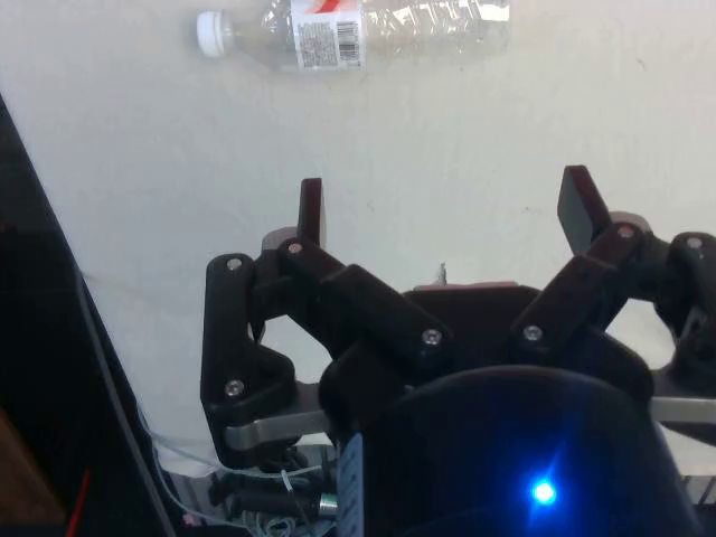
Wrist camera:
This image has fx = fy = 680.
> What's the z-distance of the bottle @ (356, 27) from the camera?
475 mm
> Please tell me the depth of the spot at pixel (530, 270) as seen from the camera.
716 mm
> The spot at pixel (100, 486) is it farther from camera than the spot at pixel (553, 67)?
yep
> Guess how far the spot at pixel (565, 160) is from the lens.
627 mm
